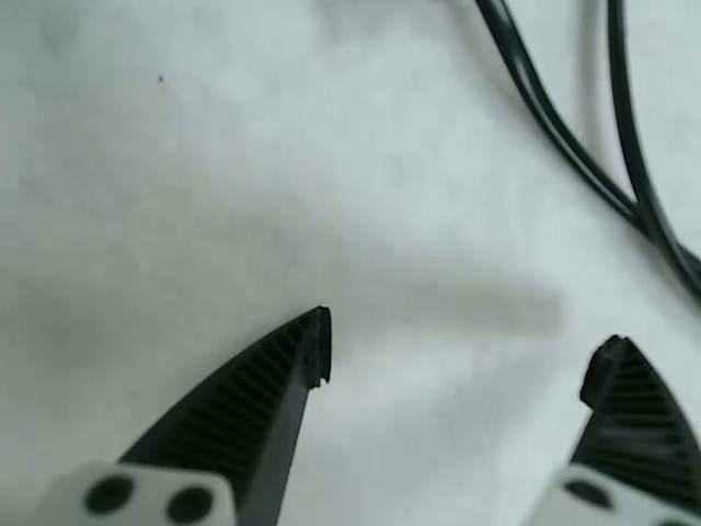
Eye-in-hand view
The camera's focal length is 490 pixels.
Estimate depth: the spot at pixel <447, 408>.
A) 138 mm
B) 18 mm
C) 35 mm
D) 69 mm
A)
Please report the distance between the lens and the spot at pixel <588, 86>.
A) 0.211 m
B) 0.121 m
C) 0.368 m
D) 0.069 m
B)
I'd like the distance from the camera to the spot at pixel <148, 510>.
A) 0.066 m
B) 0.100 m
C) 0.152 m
A)
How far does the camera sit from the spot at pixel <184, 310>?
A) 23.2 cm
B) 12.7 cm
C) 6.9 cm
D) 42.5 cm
B)
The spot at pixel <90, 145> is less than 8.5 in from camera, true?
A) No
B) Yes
B)
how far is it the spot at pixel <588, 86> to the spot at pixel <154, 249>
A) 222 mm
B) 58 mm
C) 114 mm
C)
